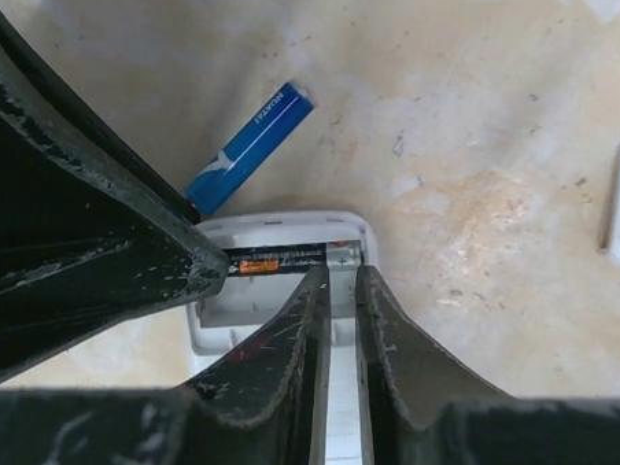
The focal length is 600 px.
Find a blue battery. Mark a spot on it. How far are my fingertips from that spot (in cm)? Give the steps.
Where the fingertips would meet: pixel (343, 278), depth ≈ 14.9 cm
Blue battery: pixel (288, 106), depth ≈ 15.9 cm
Forward = object depth − fingertip depth = 15.9 − 14.9 = 1.0 cm
Right of the fingertips ≈ -1.5 cm
Down from the fingertips ≈ -4.5 cm
Distance = √(forward² + right² + down²) = √(1.0² + (-1.5)² + (-4.5)²) = 4.8 cm
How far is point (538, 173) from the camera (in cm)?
17.1
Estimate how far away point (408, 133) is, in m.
0.17
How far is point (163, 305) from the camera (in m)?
0.14
